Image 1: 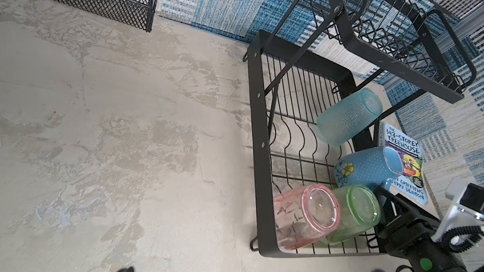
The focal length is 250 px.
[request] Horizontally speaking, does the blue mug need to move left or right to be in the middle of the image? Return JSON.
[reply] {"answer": "left"}
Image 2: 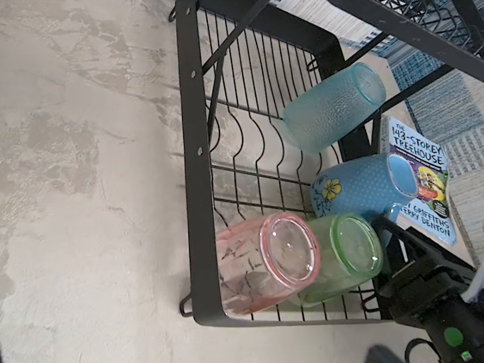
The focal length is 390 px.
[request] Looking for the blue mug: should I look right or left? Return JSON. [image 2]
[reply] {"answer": "right"}
